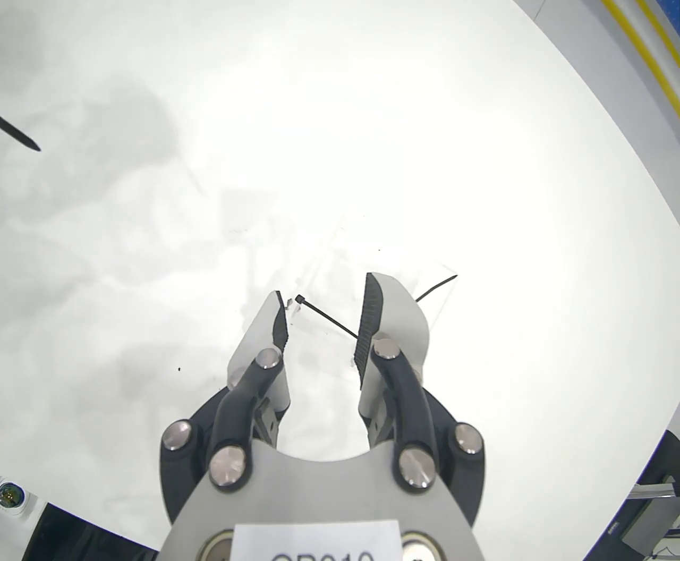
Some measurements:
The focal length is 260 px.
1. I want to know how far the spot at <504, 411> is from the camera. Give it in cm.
25.2 cm
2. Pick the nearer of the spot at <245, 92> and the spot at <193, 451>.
The spot at <193, 451>
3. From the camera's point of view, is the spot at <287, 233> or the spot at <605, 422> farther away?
The spot at <605, 422>
